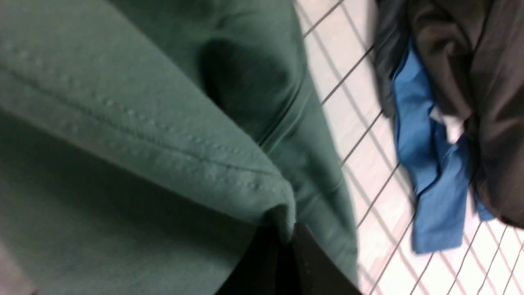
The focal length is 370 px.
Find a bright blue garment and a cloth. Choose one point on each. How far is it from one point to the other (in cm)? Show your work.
Bright blue garment: pixel (434, 159), depth ~ 33.3 cm
Cloth: pixel (468, 35), depth ~ 28.6 cm
Difference across the image ~ 9.5 cm
Depth difference = 33.3 - 28.6 = 4.7 cm
Straight-line distance = sqrt(difference across the image**2 + depth difference**2) = sqrt(9.5**2 + 4.7**2) = 10.6 cm
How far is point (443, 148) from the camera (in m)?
0.332
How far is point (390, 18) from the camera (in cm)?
30.9
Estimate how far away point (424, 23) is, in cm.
29.9
